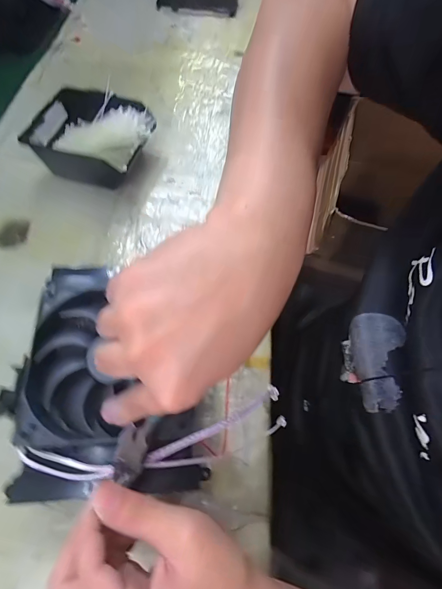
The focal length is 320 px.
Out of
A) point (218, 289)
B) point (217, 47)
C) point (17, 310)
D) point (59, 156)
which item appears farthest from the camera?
point (217, 47)

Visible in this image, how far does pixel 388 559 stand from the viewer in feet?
1.276

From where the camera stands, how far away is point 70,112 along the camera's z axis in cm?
45.4

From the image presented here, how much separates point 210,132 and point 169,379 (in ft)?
1.455

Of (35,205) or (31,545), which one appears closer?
(31,545)

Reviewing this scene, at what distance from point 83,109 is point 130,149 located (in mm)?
113

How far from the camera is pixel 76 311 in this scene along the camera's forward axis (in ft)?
0.858

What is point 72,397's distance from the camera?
242 millimetres

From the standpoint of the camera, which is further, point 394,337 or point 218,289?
point 394,337

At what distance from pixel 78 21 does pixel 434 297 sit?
72.2 cm

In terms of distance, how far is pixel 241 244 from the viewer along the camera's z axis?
0.535 feet

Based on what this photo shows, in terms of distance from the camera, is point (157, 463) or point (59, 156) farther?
point (59, 156)

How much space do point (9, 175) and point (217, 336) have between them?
438 millimetres

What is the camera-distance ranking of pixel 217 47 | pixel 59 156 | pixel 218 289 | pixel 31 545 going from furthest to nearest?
pixel 217 47, pixel 59 156, pixel 31 545, pixel 218 289

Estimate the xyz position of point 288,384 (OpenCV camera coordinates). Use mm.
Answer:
(100, 136, 482)

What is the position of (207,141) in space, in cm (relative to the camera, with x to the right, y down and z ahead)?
(-2.0, -23.0, 48.5)

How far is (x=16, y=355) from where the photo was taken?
331mm

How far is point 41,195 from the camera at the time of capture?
429 mm

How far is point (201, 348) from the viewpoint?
0.158m

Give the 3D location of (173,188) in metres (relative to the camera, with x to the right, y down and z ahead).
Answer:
(-0.066, -0.147, 0.445)

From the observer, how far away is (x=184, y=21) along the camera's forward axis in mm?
648

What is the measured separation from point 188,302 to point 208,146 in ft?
1.301

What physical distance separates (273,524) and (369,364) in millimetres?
272
